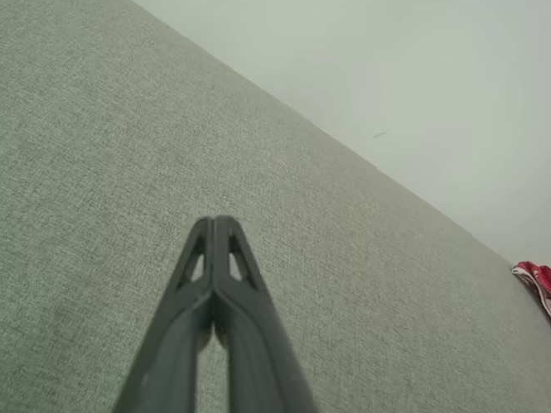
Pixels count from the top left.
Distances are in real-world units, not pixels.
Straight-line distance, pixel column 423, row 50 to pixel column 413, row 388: eighteen inches.
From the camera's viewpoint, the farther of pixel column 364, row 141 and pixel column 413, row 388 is pixel column 364, row 141.
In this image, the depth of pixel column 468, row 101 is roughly twenty-five inches.
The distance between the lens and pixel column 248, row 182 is eleven inches.
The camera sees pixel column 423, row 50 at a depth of twenty-three inches.
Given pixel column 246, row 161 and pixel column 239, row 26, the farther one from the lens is pixel column 239, row 26.
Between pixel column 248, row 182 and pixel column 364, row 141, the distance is seventeen inches.
